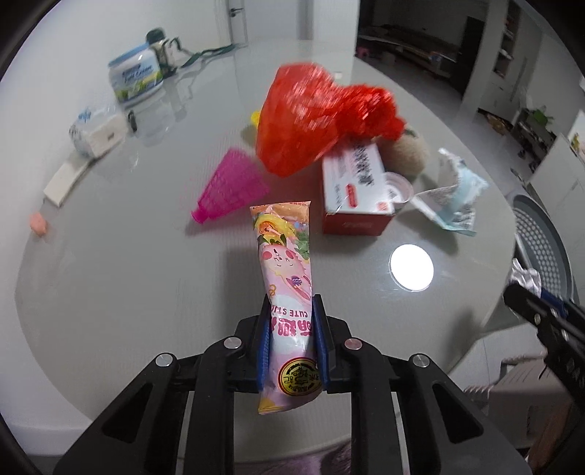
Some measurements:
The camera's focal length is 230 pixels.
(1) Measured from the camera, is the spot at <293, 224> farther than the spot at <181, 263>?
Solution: Nope.
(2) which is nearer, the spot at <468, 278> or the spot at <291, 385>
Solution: The spot at <291, 385>.
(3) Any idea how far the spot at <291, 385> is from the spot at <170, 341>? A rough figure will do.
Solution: 12 centimeters.
